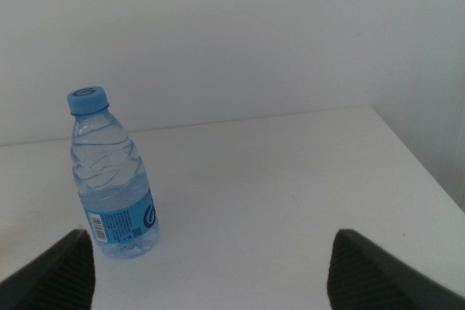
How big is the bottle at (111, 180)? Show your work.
Real size ≈ 16.7 cm
Edges: (85, 88), (133, 256)
Apparent size = sqrt((133 - 85)^2 + (256 - 88)^2) = 175 px
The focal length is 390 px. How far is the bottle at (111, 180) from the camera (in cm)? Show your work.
Depth = focal length * real size / apparent size = 390 * 16.7 / 175 = 37.2 cm
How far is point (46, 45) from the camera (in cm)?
59.8
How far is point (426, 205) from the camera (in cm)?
39.9
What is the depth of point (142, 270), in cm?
36.9
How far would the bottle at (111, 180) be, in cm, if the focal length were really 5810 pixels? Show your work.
Depth = focal length * real size / apparent size = 5810 * 16.7 / 175 = 554.4 cm
